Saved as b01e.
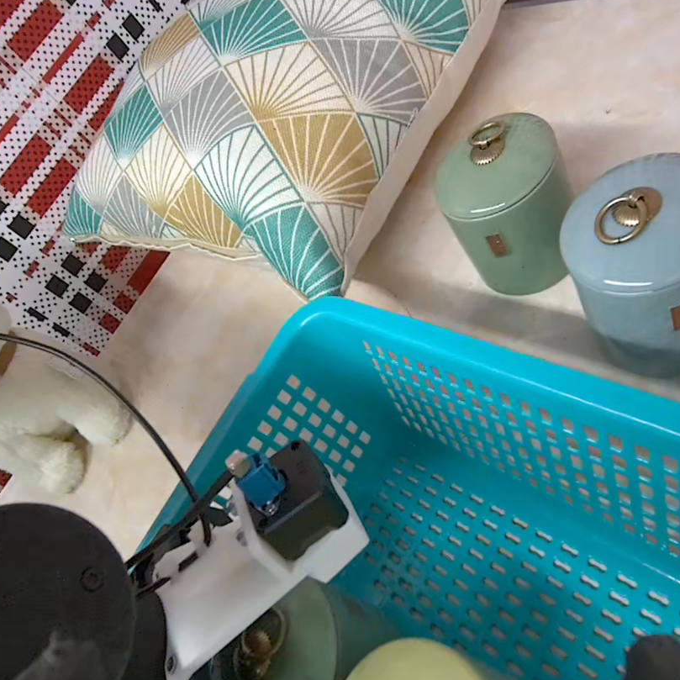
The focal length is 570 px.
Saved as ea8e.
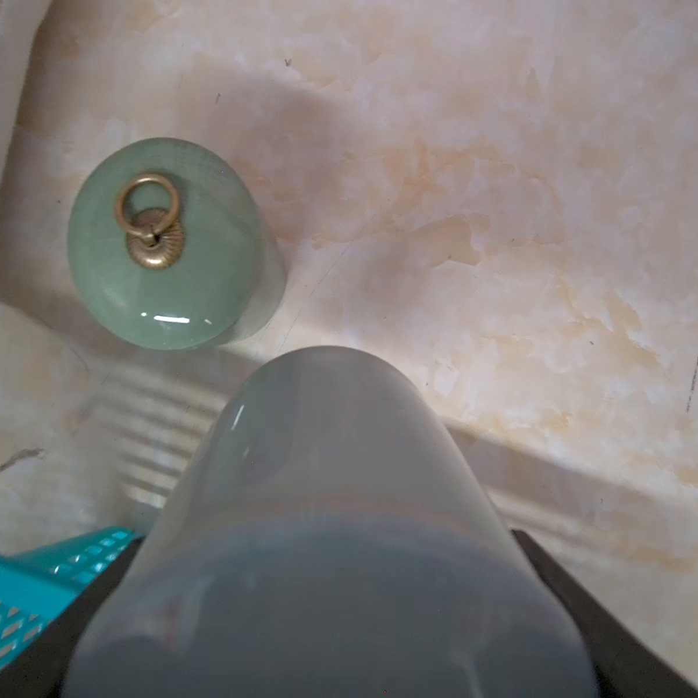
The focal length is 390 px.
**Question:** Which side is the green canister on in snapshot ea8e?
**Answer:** Left.

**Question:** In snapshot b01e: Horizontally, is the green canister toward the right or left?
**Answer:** Right.

